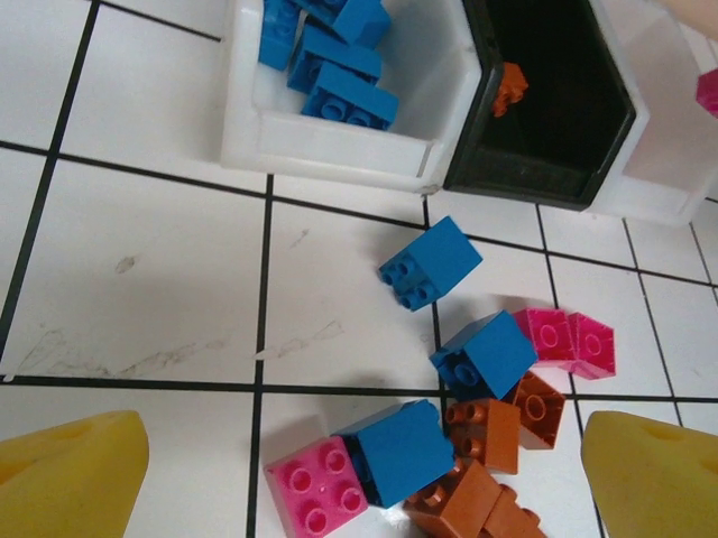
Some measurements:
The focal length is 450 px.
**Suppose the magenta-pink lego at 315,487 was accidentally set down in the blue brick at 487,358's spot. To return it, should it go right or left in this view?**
left

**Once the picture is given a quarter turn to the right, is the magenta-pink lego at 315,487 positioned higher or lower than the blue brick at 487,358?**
higher

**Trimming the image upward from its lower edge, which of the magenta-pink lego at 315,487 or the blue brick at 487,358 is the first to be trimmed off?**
the magenta-pink lego

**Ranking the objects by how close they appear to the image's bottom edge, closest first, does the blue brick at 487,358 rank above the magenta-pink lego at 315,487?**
no

